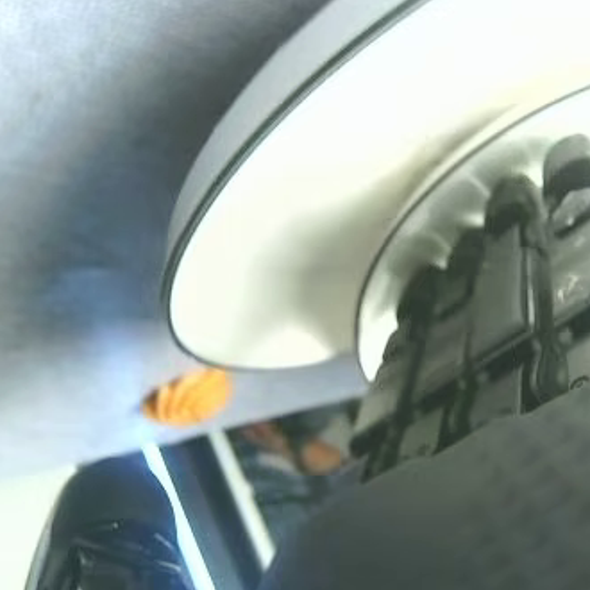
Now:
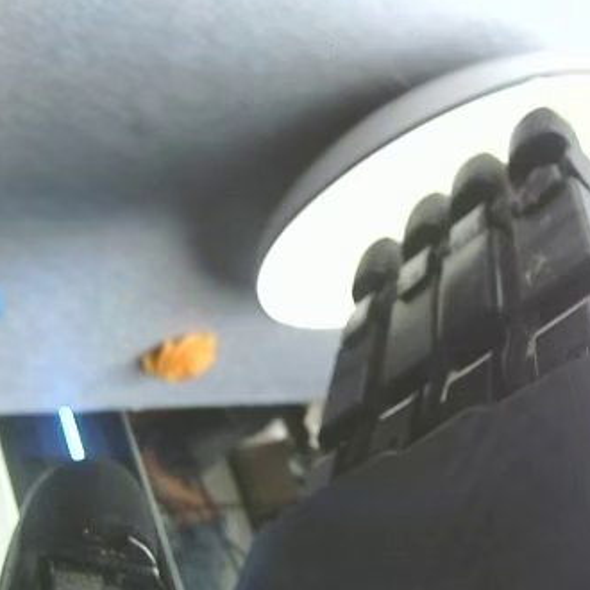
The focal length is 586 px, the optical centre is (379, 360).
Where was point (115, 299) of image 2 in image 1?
[46, 369]
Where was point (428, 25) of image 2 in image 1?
out of view
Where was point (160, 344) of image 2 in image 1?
[154, 391]
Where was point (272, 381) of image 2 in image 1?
[331, 384]
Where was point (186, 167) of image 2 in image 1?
[6, 209]
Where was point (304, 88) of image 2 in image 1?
[132, 44]
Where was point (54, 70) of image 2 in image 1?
out of view
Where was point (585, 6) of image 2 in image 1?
out of view
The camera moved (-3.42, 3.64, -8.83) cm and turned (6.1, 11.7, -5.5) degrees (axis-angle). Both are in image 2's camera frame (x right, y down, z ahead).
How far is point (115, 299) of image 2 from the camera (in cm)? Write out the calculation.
Same point in image 1: (46, 369)
Lens distortion: small
Corrected for the turn = (46, 369) rotated by (-6.1, -11.7, 5.5) degrees = (-141, 395)
Shift in x = -141 - 115 = -256 px
Pixels from centre = -141 - 379 = -520 px
Depth = (focal length * move right - pixels from centre * move ahead) / shift = (586 * (-3.42) - (-520) * (-8.83)) / (-256) = (-2004.12 - 4591.6) / (-256) = -6595.72 / (-256) = 25.8 cm
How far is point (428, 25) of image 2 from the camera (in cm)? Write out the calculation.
Same point in image 1: out of view, so can't triangulate
Depth: about 18.1 cm
